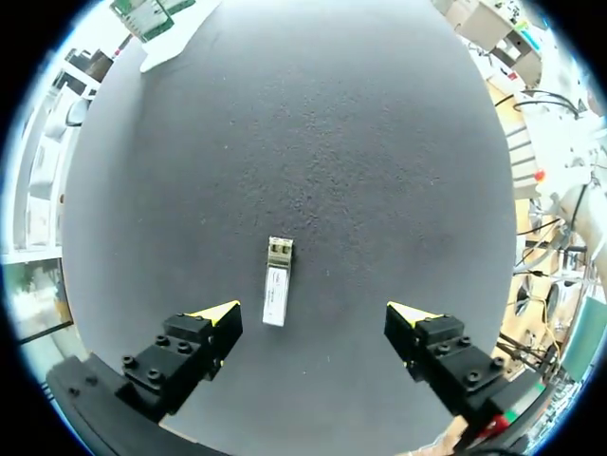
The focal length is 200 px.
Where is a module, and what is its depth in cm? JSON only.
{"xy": [275, 281], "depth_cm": 11.5}
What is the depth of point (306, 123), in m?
0.12
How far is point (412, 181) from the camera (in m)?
0.12
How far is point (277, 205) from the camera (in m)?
0.12
